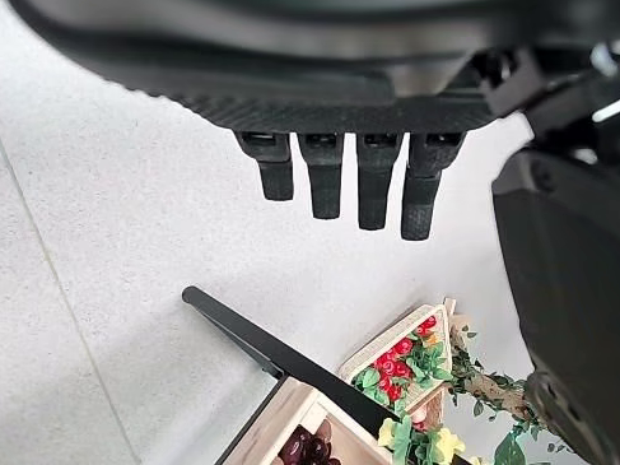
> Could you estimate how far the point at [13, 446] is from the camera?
561 millimetres.
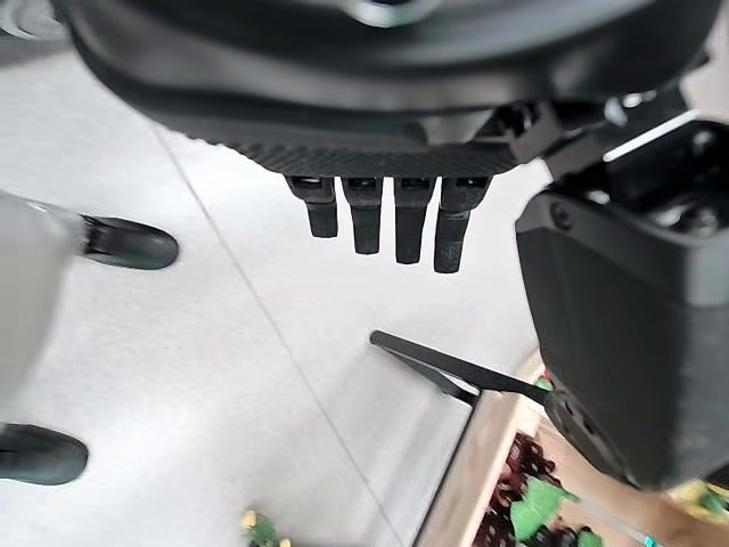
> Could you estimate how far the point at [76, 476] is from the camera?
463 millimetres.
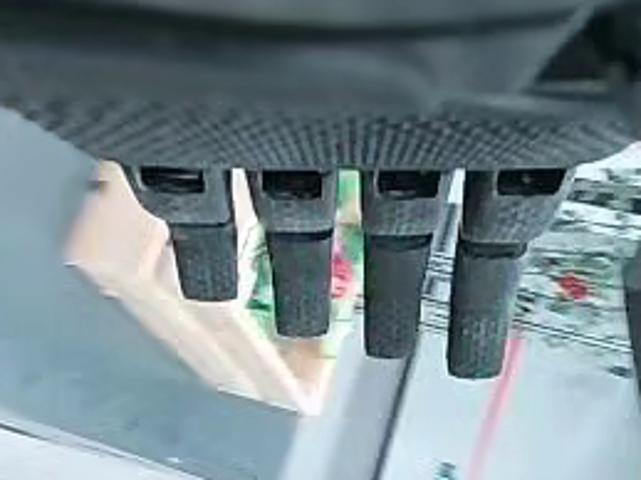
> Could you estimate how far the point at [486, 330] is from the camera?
151 millimetres.
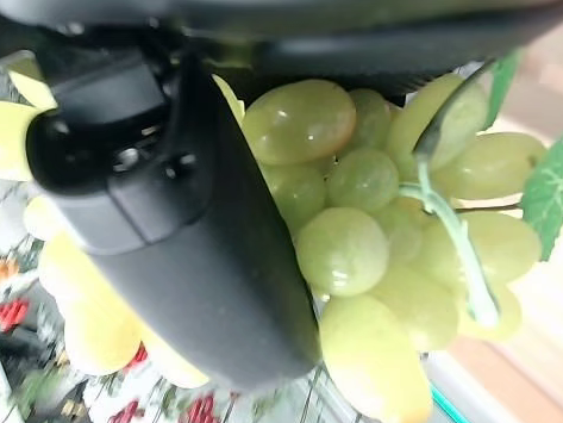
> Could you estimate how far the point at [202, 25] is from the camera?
49 millimetres.
